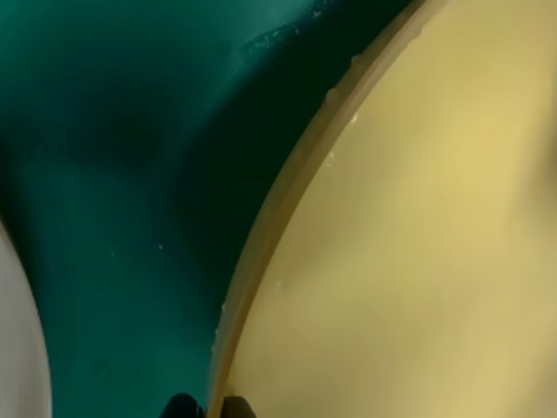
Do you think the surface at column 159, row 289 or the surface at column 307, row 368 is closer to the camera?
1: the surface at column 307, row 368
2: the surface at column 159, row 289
1
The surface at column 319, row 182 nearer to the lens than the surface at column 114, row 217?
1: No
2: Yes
2
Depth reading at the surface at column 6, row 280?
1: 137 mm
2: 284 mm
1
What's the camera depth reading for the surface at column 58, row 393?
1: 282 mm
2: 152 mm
2
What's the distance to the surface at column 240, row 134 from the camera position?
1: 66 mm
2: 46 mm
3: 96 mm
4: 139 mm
4
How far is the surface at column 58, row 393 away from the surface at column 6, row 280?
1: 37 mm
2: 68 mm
1
